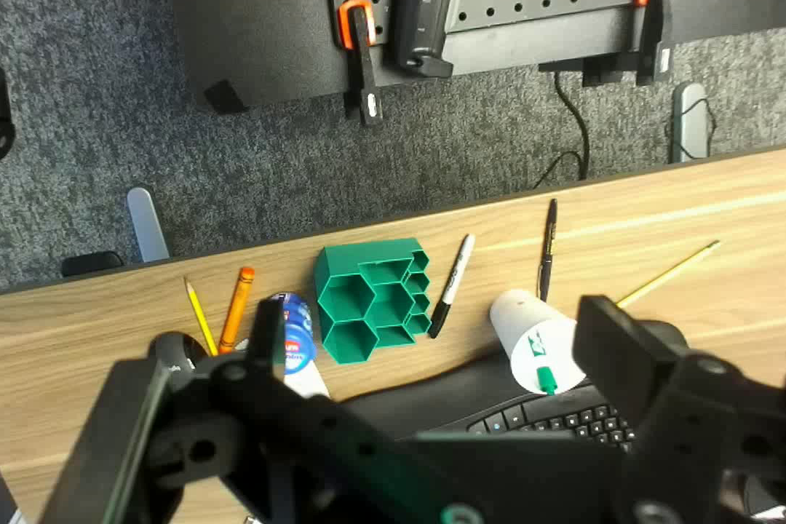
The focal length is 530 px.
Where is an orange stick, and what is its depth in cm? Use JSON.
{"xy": [247, 274], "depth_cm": 60.7}
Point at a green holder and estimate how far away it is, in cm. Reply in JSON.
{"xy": [370, 277], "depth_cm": 57.0}
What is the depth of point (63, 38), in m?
1.181
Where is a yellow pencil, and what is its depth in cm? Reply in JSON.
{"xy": [712, 246], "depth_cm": 66.3}
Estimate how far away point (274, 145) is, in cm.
131.1
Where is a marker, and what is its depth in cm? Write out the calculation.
Position in the image: (441, 310)
Endpoints: (430, 336), (473, 235)
Apparent size = √((473 − 430)² + (336 − 235)²) = 110 px
True size ≈ 13.6 cm
Depth = focal length × true size / apparent size = 530 × 13.6 / 110 = 65.5 cm
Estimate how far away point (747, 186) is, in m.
0.637
